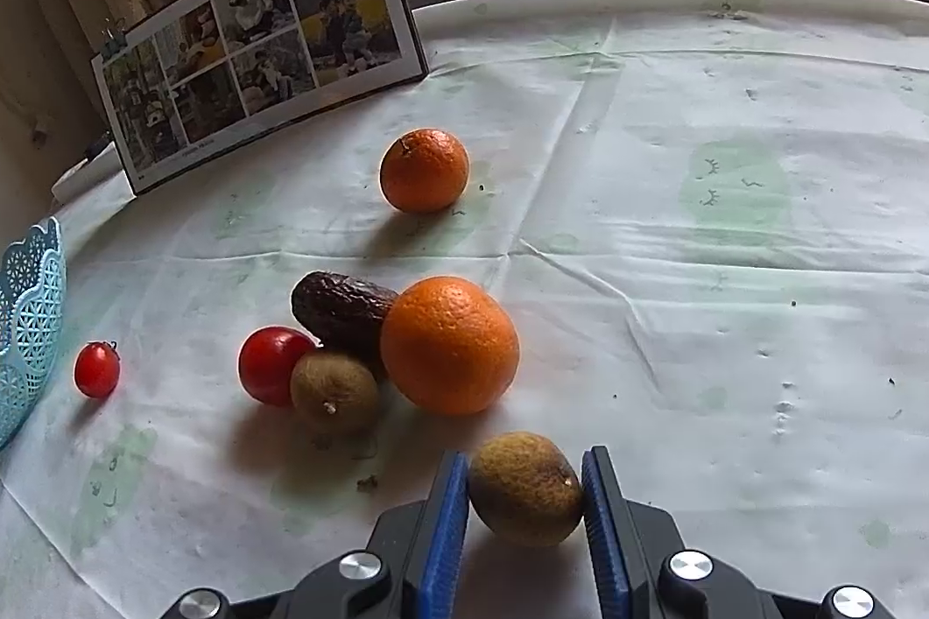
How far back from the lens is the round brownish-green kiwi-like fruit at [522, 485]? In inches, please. 4.3 inches, roughly.
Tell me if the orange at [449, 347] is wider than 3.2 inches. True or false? False
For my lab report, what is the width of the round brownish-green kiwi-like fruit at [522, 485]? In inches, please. Maybe 0.9 inches.
